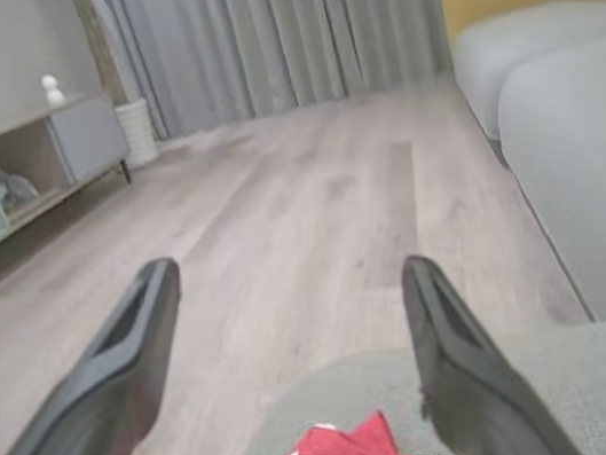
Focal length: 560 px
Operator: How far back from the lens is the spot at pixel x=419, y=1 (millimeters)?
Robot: roughly 3432 mm
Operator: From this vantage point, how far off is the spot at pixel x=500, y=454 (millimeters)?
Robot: roughly 70 mm
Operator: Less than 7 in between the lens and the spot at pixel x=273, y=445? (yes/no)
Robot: no
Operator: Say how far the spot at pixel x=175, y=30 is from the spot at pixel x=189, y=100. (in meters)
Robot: roughly 0.462 m
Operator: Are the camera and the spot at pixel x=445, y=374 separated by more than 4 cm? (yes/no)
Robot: yes
